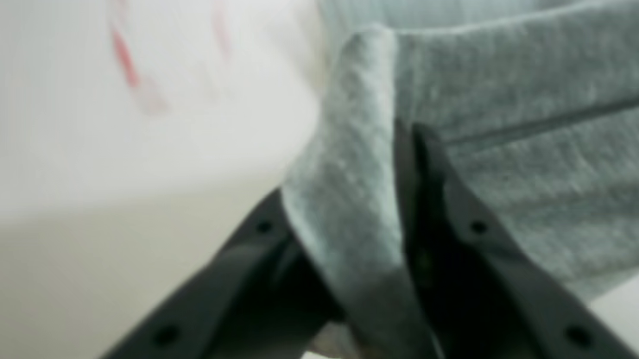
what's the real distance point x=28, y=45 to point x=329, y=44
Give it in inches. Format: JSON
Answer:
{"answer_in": 9.3}
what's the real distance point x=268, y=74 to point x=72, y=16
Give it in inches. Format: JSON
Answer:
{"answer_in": 6.6}
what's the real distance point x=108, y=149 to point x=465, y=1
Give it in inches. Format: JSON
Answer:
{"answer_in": 10.0}
